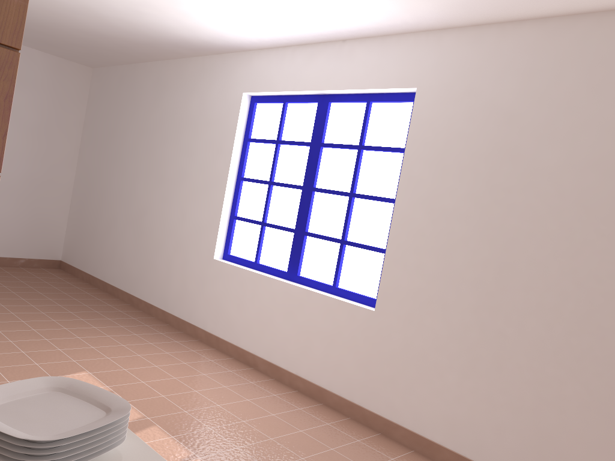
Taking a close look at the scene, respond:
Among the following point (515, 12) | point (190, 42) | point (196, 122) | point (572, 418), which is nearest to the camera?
point (572, 418)

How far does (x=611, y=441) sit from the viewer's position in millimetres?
2444

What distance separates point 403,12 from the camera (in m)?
3.10

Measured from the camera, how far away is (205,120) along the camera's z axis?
4828 mm

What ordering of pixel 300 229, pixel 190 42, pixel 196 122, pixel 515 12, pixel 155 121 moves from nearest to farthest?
pixel 515 12 < pixel 300 229 < pixel 190 42 < pixel 196 122 < pixel 155 121

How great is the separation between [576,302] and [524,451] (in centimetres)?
80

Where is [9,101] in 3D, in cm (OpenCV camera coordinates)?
(-95, -41, 171)

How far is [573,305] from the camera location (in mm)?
2605

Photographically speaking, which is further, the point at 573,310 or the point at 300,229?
the point at 300,229

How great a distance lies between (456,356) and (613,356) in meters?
0.79

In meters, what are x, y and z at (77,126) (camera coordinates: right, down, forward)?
(-2.81, -1.27, 6.50)

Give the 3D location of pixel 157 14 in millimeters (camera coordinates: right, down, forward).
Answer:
(-1124, -1613, 3979)

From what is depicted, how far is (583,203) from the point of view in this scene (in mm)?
2619

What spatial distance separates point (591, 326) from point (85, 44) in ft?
16.7

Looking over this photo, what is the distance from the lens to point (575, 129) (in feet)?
8.79

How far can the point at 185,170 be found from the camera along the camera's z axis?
16.3 ft

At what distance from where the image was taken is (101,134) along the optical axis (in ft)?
20.4

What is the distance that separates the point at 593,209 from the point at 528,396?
38.9 inches

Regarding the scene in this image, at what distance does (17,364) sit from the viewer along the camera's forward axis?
331 centimetres

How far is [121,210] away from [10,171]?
148cm

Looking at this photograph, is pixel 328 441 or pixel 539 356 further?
pixel 328 441

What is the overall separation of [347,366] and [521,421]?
114cm

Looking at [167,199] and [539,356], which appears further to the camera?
[167,199]
